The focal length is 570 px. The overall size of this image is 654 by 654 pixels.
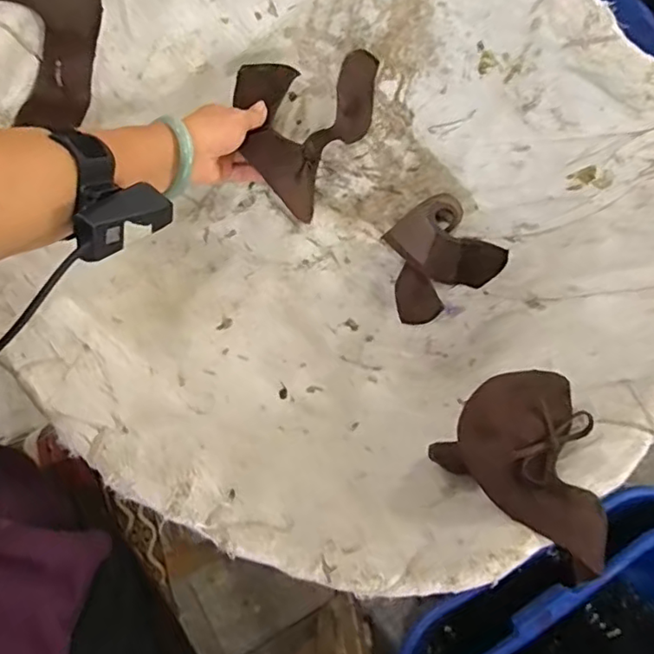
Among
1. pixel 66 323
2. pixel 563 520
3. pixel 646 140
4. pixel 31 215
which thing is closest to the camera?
pixel 31 215

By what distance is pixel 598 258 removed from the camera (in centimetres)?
53.1

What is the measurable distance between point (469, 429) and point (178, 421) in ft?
0.754

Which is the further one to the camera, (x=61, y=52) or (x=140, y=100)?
(x=140, y=100)

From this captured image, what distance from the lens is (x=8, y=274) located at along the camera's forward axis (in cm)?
41.8

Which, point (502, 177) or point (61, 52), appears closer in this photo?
point (61, 52)

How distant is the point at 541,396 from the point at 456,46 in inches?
13.94

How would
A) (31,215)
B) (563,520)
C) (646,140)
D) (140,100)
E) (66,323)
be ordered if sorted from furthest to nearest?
1. (140,100)
2. (646,140)
3. (66,323)
4. (563,520)
5. (31,215)

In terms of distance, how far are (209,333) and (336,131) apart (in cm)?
24.0

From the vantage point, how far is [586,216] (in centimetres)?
55.4

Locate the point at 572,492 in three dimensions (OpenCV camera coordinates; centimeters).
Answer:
(16.3, 10.9, 39.6)

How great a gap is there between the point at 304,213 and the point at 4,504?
348 millimetres

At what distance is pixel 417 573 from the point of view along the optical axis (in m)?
0.374

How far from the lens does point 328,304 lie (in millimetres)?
573

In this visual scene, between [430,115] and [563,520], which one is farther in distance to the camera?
[430,115]

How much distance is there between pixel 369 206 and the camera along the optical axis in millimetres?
599

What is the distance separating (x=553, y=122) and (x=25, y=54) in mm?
484

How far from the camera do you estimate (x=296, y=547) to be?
382 millimetres

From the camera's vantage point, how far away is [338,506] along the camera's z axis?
1.495ft

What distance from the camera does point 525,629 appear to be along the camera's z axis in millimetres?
698

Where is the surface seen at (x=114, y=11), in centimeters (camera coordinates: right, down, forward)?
(-19.4, -28.9, 48.8)

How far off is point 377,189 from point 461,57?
0.154m

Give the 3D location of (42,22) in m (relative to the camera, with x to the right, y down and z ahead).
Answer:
(-0.233, -0.250, 0.435)
